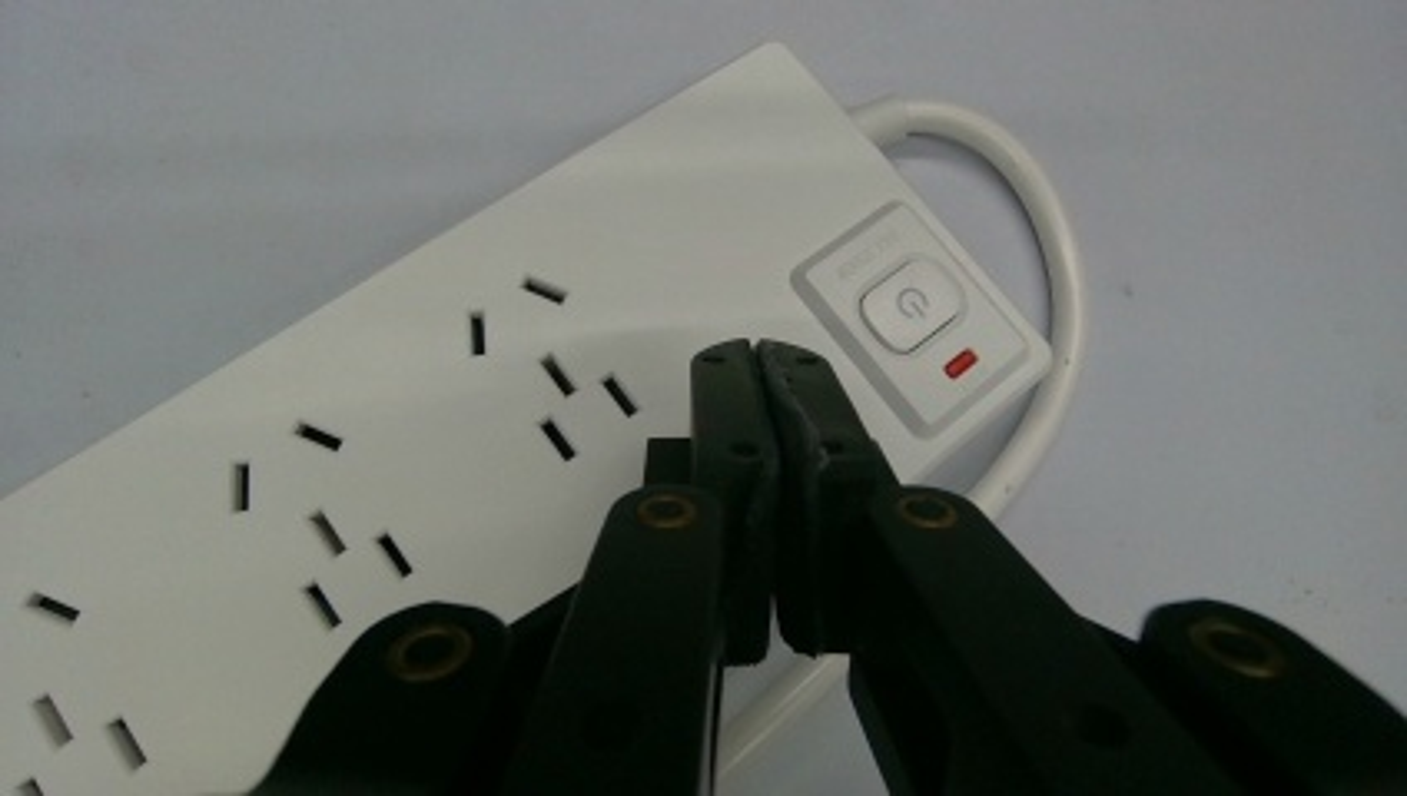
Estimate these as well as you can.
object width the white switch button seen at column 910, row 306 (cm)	1.2
